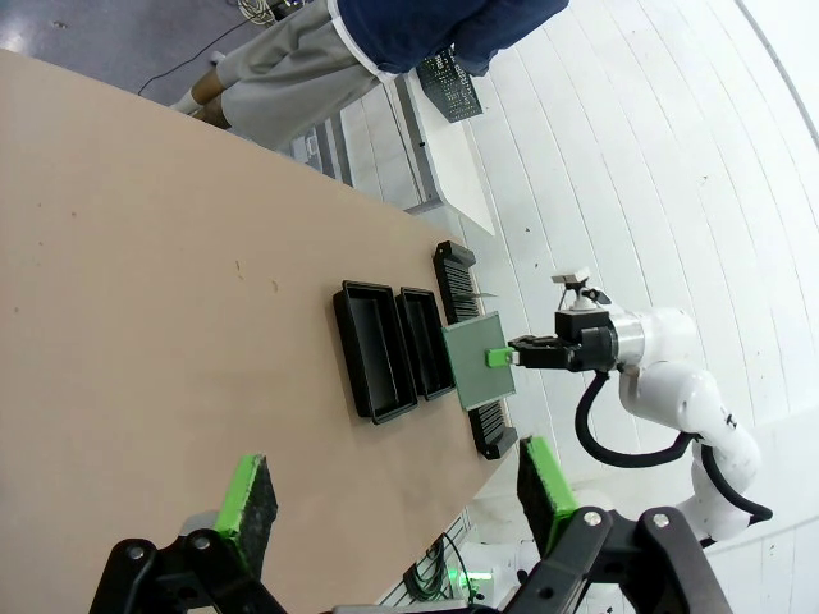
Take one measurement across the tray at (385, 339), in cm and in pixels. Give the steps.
True size ≈ 18.8 cm
Opposite edges: (360, 283), (390, 418)
Size in the image = √((390 - 360)² + (418 - 283)²) = 138 px
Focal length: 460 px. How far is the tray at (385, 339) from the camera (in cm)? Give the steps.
Depth = focal length · true size / size in the image = 460 · 18.8 / 138 = 62.7 cm
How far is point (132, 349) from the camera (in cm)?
31.9
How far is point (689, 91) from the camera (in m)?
1.745
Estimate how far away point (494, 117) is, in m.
2.179
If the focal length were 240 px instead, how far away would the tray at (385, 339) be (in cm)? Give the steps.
Depth = focal length · true size / size in the image = 240 · 18.8 / 138 = 32.7 cm
